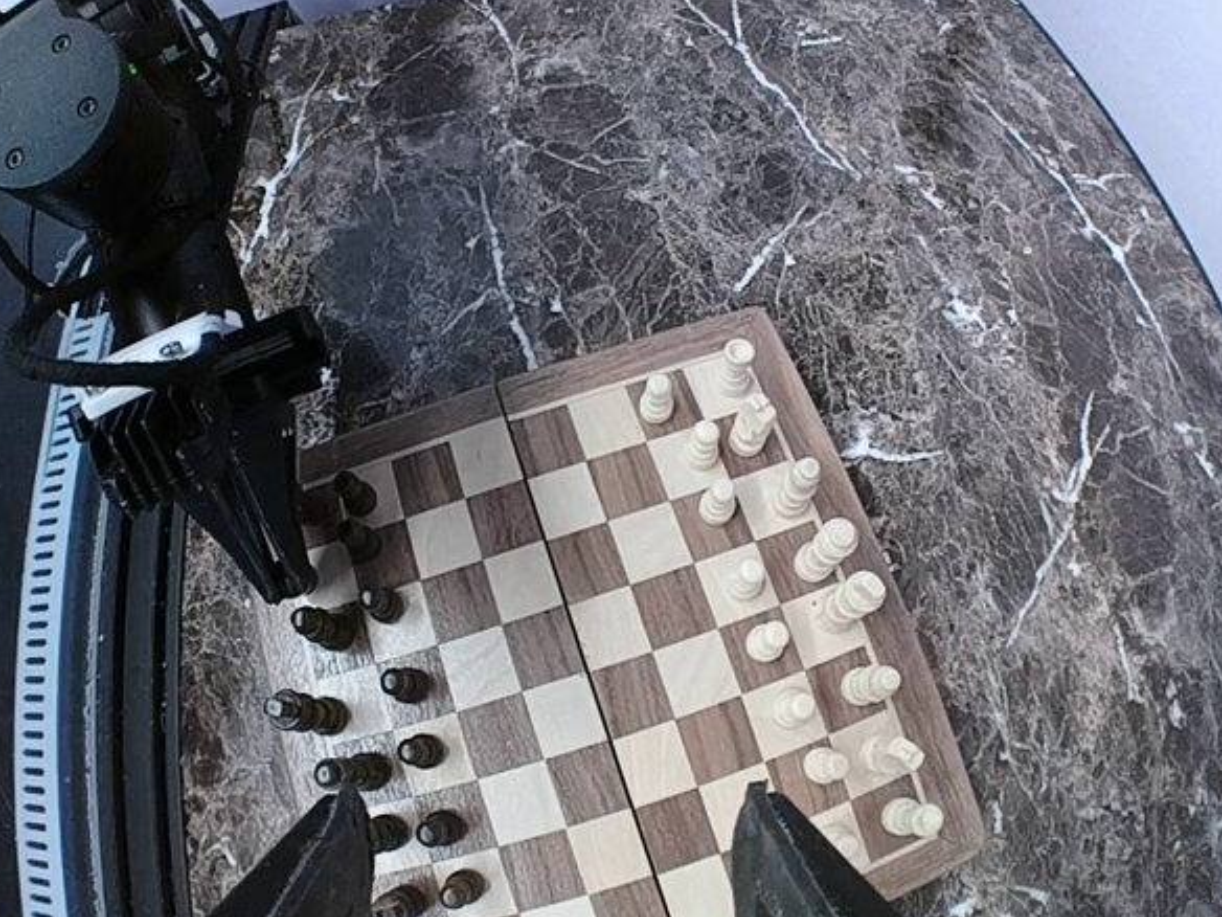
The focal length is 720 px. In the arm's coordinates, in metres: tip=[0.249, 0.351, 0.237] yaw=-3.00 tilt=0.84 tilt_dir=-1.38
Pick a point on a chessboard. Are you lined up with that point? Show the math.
Chessboard: pixel (599, 706)
Going straight down, the gripper lands at: (583, 778)
Offset right in the picture: about 0.007 m
Offset up in the picture: about 0.030 m
Picture right, in the arm's axes = (cos(yaw), sin(yaw)) = (cos(-3.00), sin(-3.00)) = (-0.990, -0.141)
Picture up, in the arm's axes = (-sin(yaw), cos(yaw)) = (0.141, -0.990)
Move = offset right * picture right + offset up * picture up = 0.007 * (-0.990, -0.141) + 0.030 * (0.141, -0.990) = (-0.003, -0.031) m
New position = tip + move = (0.249, 0.351) + (-0.003, -0.031) = (0.246, 0.320) m
Distance to move = sqrt((-0.003)^2 + (-0.031)^2) = 0.031 m
Lined up (within 0.02 m)? 0.031 >= 0.02, so no
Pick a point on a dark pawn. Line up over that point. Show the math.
Dark pawn: pixel (298, 712)
Going straight down, the gripper lands at: (583, 778)
Offset right in the picture: about -0.108 m
Offset up in the picture: about 0.023 m
Picture right, in the arm's axes = (cos(yaw), sin(yaw)) = (cos(-3.00), sin(-3.00)) = (-0.990, -0.141)
Picture up, in the arm's axes = (-sin(yaw), cos(yaw)) = (0.141, -0.990)
Move = offset right * picture right + offset up * picture up = -0.108 * (-0.990, -0.141) + 0.023 * (0.141, -0.990) = (0.110, -0.008) m
New position = tip + move = (0.249, 0.351) + (0.110, -0.008) = (0.359, 0.343) m
Distance to move = sqrt(0.110^2 + (-0.008)^2) = 0.110 m
Already lined up (within 0.02 m)? 0.110 >= 0.02, so no
